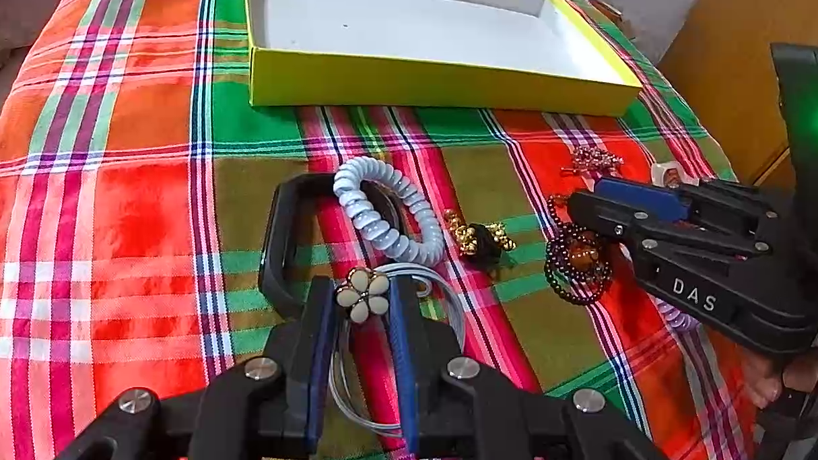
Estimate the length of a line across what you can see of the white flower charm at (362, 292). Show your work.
True size ~ 1.7 cm
Opposite edges: (361, 323), (363, 267)
Size in pixels = sqrt((363 - 361)**2 + (323 - 267)**2) = 56 px
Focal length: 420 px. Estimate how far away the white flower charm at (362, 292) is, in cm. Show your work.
Depth = focal length * true size / size in pixels = 420 * 1.7 / 56 = 12.8 cm
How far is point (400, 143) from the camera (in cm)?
20.3
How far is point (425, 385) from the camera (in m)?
0.073
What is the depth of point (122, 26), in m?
0.220
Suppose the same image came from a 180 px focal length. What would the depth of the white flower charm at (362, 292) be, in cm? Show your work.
Depth = focal length * true size / size in pixels = 180 * 1.7 / 56 = 5.5 cm
